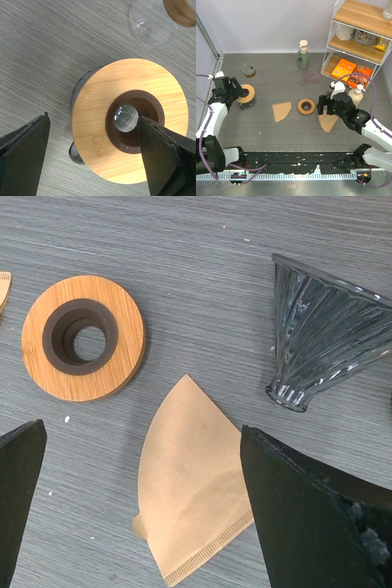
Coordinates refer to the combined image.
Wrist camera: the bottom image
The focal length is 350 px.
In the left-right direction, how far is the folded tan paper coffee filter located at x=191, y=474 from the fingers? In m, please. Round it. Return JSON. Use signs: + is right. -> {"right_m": 0.04}
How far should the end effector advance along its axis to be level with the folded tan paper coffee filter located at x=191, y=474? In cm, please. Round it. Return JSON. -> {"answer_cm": 4}
